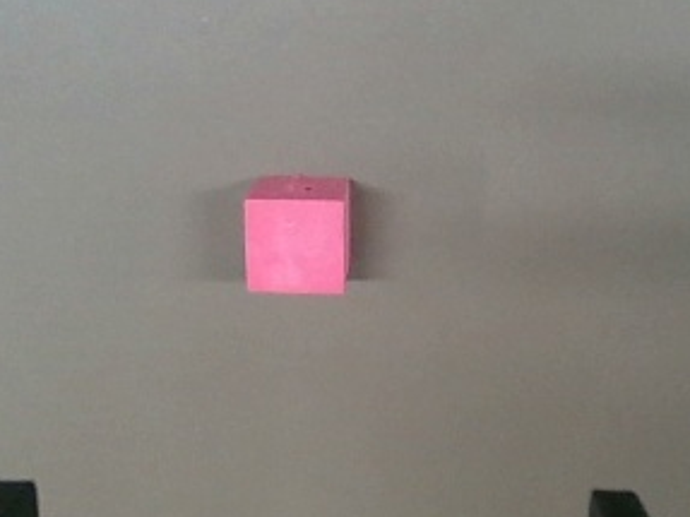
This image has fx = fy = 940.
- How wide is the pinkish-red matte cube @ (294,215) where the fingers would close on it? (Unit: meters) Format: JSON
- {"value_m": 0.061}
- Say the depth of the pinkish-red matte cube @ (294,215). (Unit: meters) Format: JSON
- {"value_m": 0.556}
